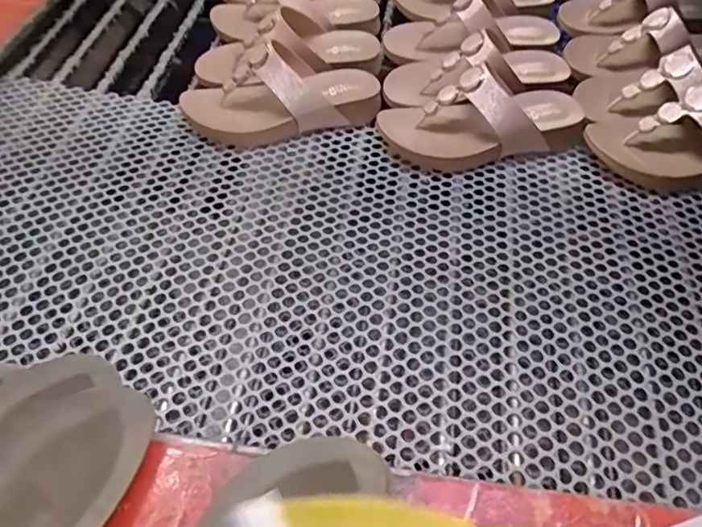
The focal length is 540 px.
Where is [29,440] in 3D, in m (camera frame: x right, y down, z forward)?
(-0.211, 0.116, 0.357)

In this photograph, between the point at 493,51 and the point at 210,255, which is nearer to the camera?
the point at 210,255

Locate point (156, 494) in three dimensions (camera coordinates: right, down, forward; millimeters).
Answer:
(-130, 155, 365)

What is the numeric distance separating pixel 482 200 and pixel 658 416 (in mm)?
266

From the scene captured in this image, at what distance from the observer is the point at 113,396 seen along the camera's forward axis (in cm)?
38.3

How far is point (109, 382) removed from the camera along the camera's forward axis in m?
0.39

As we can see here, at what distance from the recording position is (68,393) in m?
0.38

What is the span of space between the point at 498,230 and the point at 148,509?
0.41m

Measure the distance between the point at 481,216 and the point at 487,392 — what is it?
201mm

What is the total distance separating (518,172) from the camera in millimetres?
619

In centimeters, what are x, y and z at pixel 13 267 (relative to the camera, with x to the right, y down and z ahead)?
(-32.8, 0.4, 52.7)

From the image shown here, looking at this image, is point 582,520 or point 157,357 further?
point 157,357

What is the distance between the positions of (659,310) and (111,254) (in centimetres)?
53.1

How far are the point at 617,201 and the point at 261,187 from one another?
392mm

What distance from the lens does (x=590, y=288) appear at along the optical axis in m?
0.53

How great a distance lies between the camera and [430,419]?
17.58 inches

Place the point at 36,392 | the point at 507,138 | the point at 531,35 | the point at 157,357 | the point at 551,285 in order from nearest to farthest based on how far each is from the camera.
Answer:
the point at 36,392 < the point at 157,357 < the point at 551,285 < the point at 507,138 < the point at 531,35

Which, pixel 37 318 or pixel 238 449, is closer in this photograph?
pixel 238 449

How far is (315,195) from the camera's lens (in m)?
0.59

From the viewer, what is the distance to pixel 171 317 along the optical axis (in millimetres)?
501

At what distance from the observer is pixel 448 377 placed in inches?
18.47

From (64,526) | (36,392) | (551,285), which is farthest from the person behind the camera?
(551,285)

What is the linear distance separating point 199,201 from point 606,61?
540 mm
